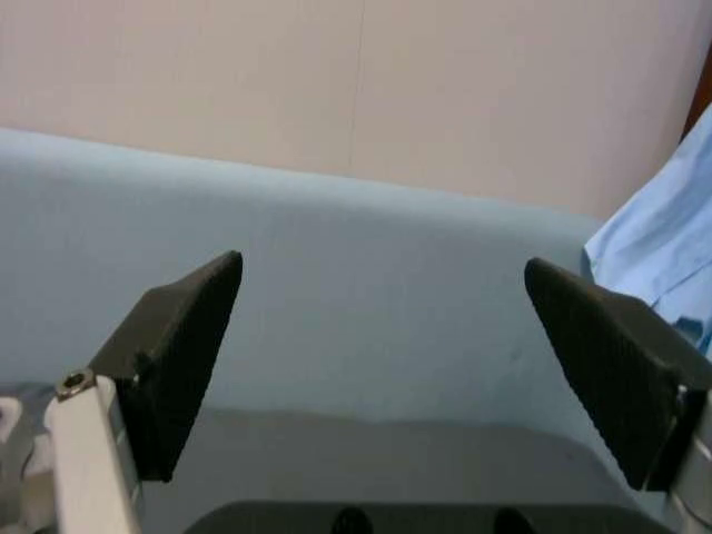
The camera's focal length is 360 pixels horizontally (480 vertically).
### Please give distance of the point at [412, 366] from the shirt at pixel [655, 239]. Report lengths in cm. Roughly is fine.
around 52 cm

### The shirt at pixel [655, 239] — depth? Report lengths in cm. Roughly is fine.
around 72 cm

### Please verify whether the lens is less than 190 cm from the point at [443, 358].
yep

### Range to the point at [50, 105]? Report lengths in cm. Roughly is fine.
around 77 cm

